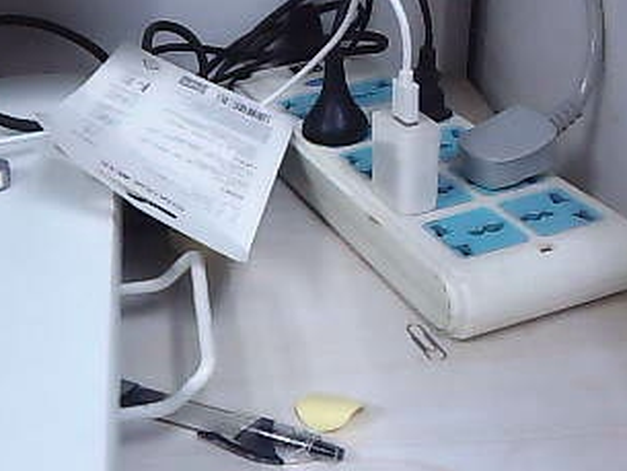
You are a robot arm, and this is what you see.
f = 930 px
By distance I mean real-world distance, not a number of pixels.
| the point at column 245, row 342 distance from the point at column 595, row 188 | 0.204 m. |
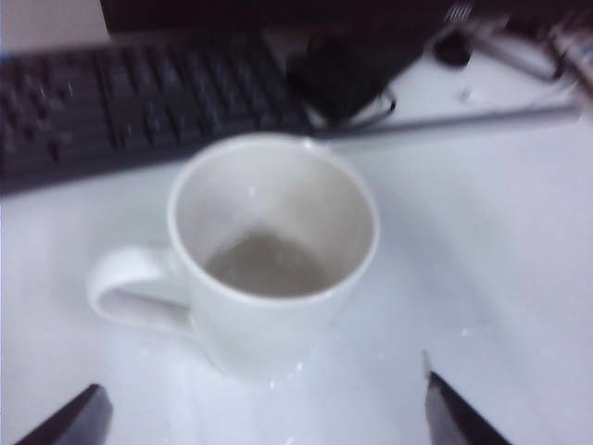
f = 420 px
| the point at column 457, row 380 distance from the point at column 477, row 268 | 0.091 m. |
